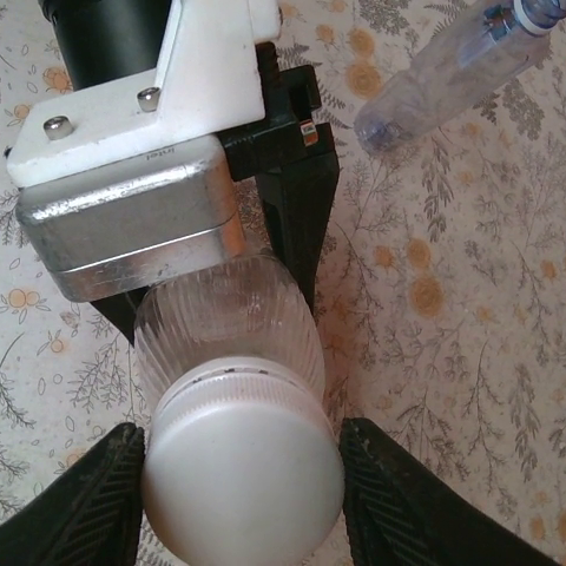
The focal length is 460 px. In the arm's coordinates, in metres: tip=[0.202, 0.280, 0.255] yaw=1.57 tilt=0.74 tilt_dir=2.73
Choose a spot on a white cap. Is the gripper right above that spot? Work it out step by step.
White cap: pixel (244, 486)
Going straight down, the gripper lands at: (243, 441)
Error right in the image ~ -0.004 m
Error up in the image ~ -0.006 m
Image right, in the arm's axes = (cos(yaw), sin(yaw)) = (cos(1.57), sin(1.57)) = (0.001, 1.000)
Image up, in the arm's axes = (-sin(yaw), cos(yaw)) = (-1.000, 0.001)
Move = error right * image right + error up * image up = -0.004 * (0.001, 1.000) + (-0.006) * (-1.000, 0.001) = (0.006, -0.004) m
Target = tip + move = (0.202, 0.280) + (0.006, -0.004) = (0.208, 0.276) m
Length of the move = sqrt(0.006**2 + (-0.004)**2) = 0.007 m
Lined up (within 0.02 m)? 0.007 < 0.02, so yes
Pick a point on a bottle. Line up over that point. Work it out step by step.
Bottle: pixel (498, 38)
Going straight down, the gripper lands at: (243, 441)
Error right in the image ~ 0.206 m
Error up in the image ~ 0.220 m
Image right, in the arm's axes = (cos(yaw), sin(yaw)) = (cos(1.57), sin(1.57)) = (0.001, 1.000)
Image up, in the arm's axes = (-sin(yaw), cos(yaw)) = (-1.000, 0.001)
Move = error right * image right + error up * image up = 0.206 * (0.001, 1.000) + 0.220 * (-1.000, 0.001) = (-0.220, 0.206) m
Target = tip + move = (0.202, 0.280) + (-0.220, 0.206) = (-0.018, 0.486) m
Length of the move = sqrt((-0.220)**2 + 0.206**2) = 0.301 m
Lined up to begin with (within 0.02 m)? 0.301 >= 0.02, so no
